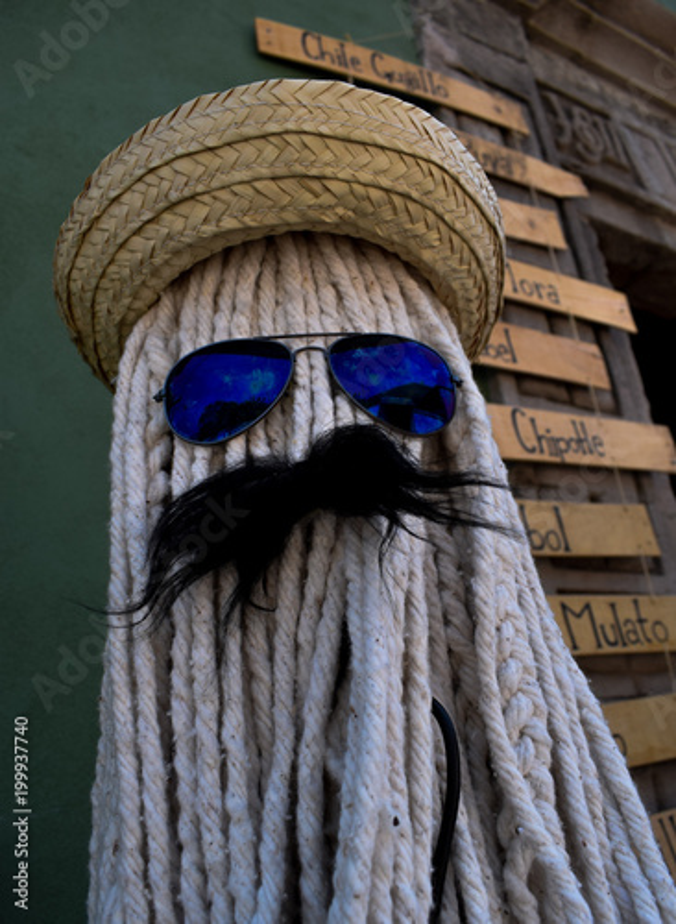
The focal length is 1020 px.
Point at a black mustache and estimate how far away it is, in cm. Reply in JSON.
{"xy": [290, 496], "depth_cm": 43.8}
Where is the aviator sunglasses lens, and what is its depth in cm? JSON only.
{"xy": [226, 389], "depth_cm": 47.6}
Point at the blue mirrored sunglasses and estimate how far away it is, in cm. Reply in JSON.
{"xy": [268, 370], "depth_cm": 47.8}
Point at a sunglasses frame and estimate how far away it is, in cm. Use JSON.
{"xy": [290, 376], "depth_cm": 47.7}
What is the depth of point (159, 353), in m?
0.509
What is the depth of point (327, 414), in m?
0.467
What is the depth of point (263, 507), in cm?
43.9
